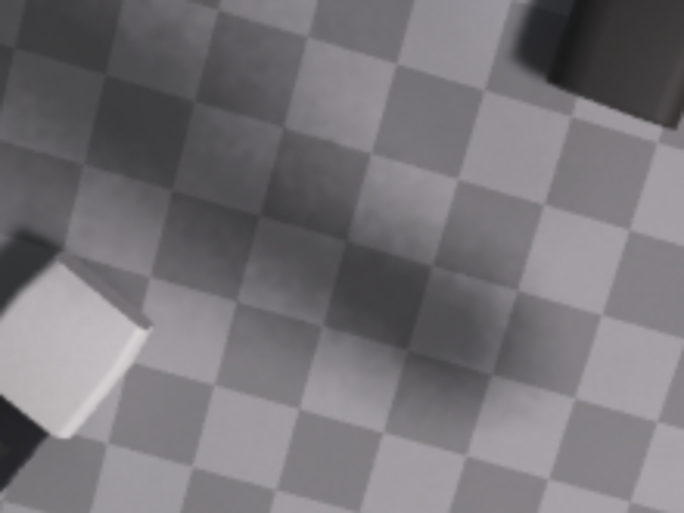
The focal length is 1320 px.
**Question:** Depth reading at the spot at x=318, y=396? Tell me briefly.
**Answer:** Looks like 17.1 cm.

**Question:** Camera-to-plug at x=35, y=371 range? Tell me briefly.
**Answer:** That's 16.4 cm.

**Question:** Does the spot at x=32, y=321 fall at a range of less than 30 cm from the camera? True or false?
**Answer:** true

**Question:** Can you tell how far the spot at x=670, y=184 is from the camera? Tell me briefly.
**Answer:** Looks like 16.7 cm.

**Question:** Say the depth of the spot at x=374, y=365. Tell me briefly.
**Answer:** Maybe 17.1 cm.

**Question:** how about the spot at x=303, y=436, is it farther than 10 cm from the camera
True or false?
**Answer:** true

